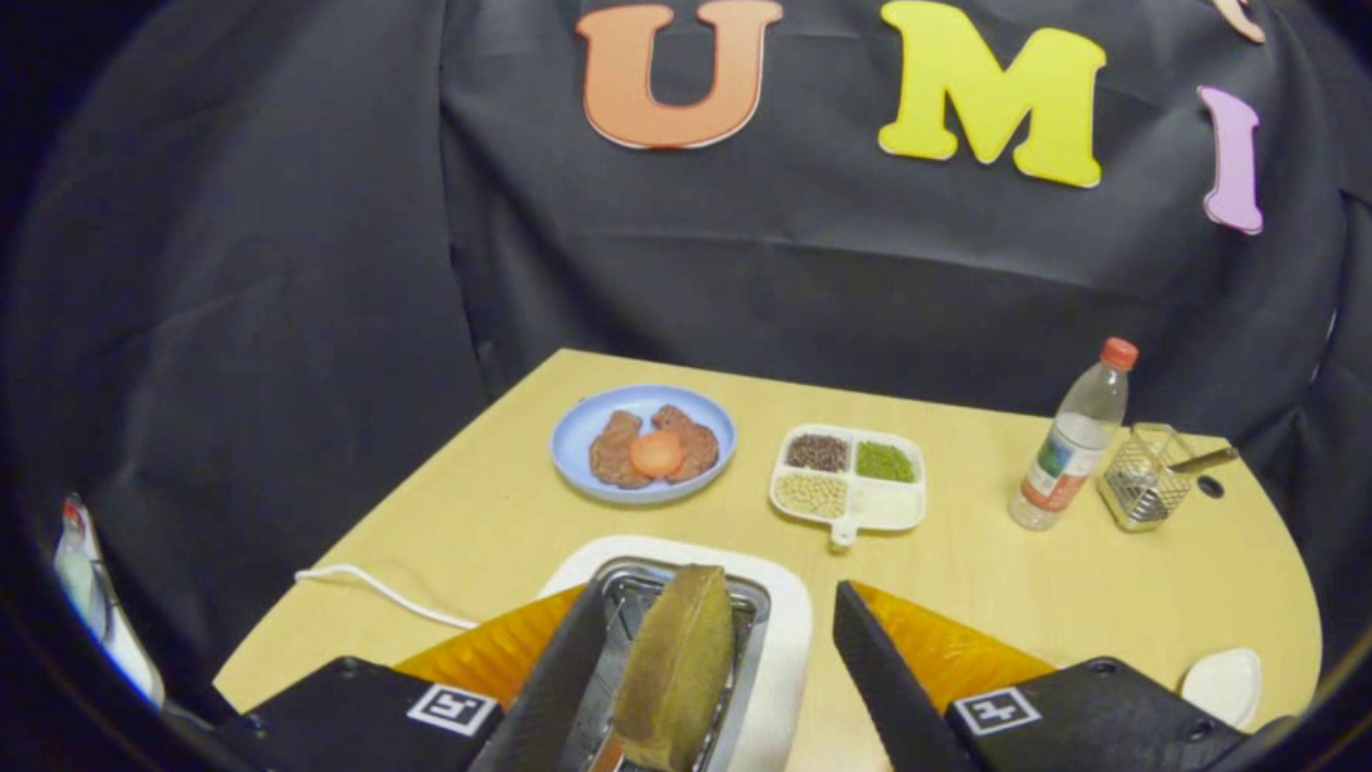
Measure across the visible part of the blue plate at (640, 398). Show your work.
True span ≈ 20.9 cm
Edge pixels: (551, 444), (734, 444)
Apparent span = 734 - 551 = 183 px
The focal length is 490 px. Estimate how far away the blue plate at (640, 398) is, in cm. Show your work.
Distance from the camera = focal length × true span / apparent span = 490 × 20.9 / 183 = 56.0 cm
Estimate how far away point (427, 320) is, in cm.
74.5
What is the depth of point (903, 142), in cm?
60.6
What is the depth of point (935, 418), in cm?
63.7
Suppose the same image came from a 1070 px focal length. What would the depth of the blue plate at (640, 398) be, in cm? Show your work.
Distance from the camera = focal length × true span / apparent span = 1070 × 20.9 / 183 = 122.2 cm
